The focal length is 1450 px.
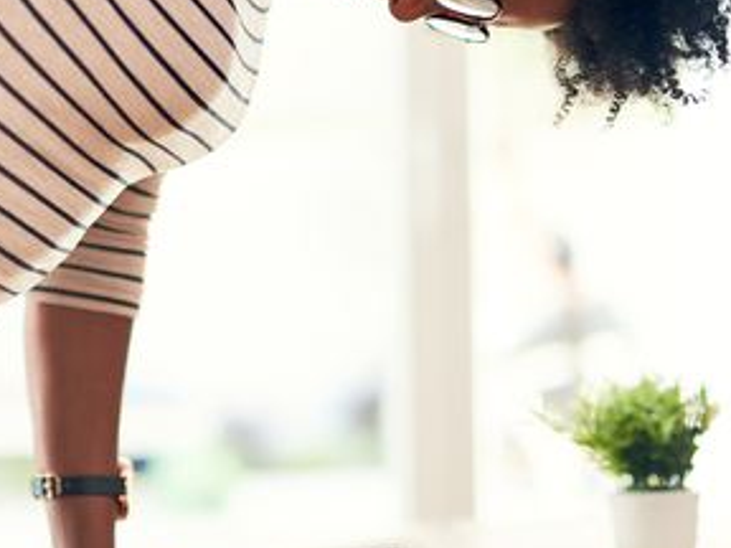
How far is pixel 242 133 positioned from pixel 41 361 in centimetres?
194

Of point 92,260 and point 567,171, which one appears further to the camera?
point 567,171

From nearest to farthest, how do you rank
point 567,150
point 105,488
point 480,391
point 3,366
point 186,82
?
point 186,82 → point 105,488 → point 480,391 → point 567,150 → point 3,366

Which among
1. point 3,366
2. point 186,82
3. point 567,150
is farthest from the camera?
point 3,366

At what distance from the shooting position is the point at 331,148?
3478mm

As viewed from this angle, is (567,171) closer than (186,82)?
No

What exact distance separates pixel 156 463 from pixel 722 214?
230cm

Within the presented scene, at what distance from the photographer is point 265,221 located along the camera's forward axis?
3.48m

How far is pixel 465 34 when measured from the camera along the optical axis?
3.58ft

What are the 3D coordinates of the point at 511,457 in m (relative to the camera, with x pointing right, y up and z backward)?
(0.37, -0.46, -3.68)

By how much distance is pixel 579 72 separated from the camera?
116 cm

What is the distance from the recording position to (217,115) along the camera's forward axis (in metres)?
0.98

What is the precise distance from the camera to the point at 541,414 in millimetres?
1318

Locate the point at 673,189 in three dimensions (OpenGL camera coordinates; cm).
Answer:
(59, 16, -278)

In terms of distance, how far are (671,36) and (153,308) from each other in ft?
8.87

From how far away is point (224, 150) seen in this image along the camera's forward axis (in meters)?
3.09

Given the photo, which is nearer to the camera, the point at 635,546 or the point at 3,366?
the point at 635,546

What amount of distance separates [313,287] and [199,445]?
91 centimetres

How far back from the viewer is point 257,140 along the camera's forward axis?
3298mm

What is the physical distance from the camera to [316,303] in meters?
3.96

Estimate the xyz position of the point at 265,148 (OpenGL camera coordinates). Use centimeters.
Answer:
(-23, 29, -334)

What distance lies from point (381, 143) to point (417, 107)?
146 mm

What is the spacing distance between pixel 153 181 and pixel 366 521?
213 centimetres
